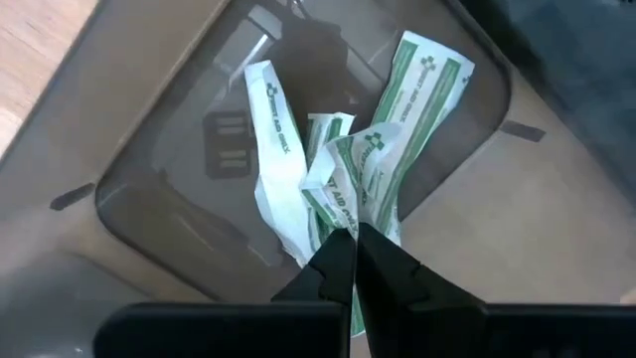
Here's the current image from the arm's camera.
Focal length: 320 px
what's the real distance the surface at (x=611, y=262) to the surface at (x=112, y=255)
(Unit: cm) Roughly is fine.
26 cm
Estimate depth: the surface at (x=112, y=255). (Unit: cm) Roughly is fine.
16 cm
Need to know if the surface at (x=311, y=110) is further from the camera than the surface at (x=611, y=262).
Nope
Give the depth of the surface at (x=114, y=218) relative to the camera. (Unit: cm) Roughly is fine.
15 cm
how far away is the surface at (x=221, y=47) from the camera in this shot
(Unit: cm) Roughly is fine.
13 cm
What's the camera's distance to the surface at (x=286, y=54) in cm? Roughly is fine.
13 cm
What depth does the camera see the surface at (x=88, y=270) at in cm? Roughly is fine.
16 cm
